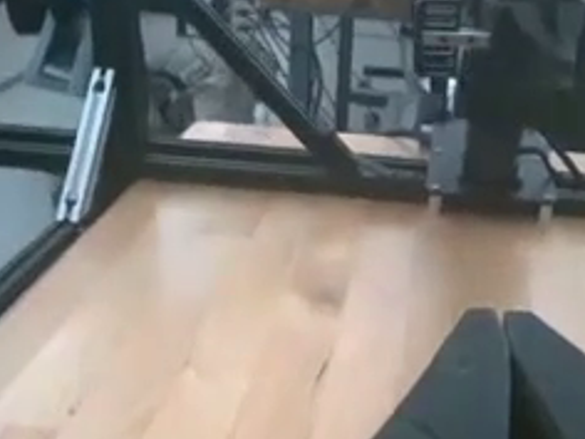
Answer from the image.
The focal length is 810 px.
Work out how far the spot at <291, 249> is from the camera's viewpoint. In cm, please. I'd say 70.1 centimeters.
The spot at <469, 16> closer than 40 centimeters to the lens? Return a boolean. False
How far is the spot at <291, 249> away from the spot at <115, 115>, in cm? Somewhere around 23.2 centimeters.
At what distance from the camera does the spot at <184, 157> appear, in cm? I'd say 84.6 centimeters.
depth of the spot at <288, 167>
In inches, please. It's 32.1 inches away.
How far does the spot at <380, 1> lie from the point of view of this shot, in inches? It's about 76.1 inches away.
